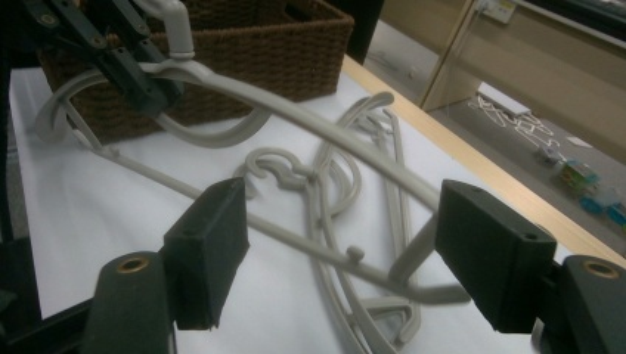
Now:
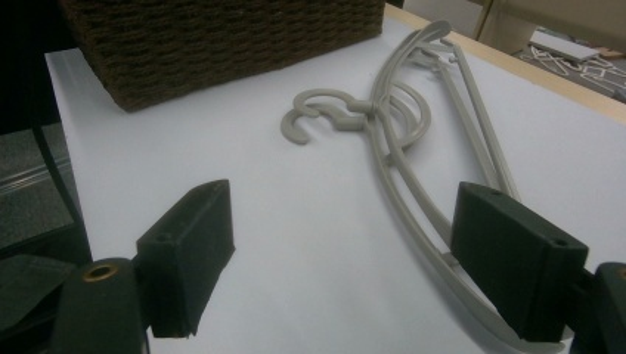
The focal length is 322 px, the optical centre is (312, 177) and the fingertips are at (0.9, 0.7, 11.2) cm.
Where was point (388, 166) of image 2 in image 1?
[318, 228]
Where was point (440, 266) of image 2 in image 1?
[344, 326]
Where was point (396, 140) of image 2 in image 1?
[327, 208]
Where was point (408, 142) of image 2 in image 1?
[337, 210]
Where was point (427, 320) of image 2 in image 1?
out of view
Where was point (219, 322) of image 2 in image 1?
out of view
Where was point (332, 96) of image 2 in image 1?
[282, 156]
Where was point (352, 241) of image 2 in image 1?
[278, 296]
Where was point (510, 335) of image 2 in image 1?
out of view
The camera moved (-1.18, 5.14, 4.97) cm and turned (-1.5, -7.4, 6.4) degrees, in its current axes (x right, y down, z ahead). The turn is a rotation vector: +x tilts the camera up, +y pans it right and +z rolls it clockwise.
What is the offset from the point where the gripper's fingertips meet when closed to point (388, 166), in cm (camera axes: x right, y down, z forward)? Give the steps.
Match in image 1: (318, 228)
Lens distortion: small
Without the rotation = (318, 228) rotated by (1.5, 7.4, -6.4) degrees = (365, 217)
Parallax in y = 217 - 166 = 51 px
Pixels from centre = 217 - 177 = 40 px
Depth = (focal length × move down - pixels from centre × move ahead) / parallax = (322 × 5.14 - 40 × 4.97) / 51 = (1655.08 - 198.8) / 51 = 1456.28 / 51 = 28.6 cm
Right of the camera = (x - centre x) × depth / focal length = (388 - 312) × 28.6 / 322 = 6.8 cm
Down from the camera = (y - centre y) × depth / focal length = (166 - 177) × 28.6 / 322 = -1.0 cm
Offset = (right, down, depth) - fingertips = (6.8, -1.0, 28.6) - (0.9, 0.7, 11.2) = (5.9, -1.7, 17.4) cm
If I closed now, would that point be between the fingertips? no
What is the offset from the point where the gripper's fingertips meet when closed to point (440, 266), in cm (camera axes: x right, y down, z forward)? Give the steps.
Match in image 1: (344, 326)
Lens distortion: small
Without the rotation = (344, 326) rotated by (1.5, 7.4, -6.4) degrees = (402, 313)
Parallax in y = 313 - 266 = 47 px
Pixels from centre = 313 - 177 = 136 px
Depth = (focal length × move down - pixels from centre × move ahead) / parallax = (322 × 5.14 - 136 × 4.97) / 47 = (1655.08 - 675.92) / 47 = 979.16 / 47 = 20.8 cm
Right of the camera = (x - centre x) × depth / focal length = (440 - 312) × 20.8 / 322 = 8.3 cm
Down from the camera = (y - centre y) × depth / focal length = (266 - 177) × 20.8 / 322 = 5.7 cm
Offset = (right, down, depth) - fingertips = (8.3, 5.7, 20.8) - (0.9, 0.7, 11.2) = (7.4, 5.0, 9.6) cm
If I closed now, would that point be between the fingertips? no
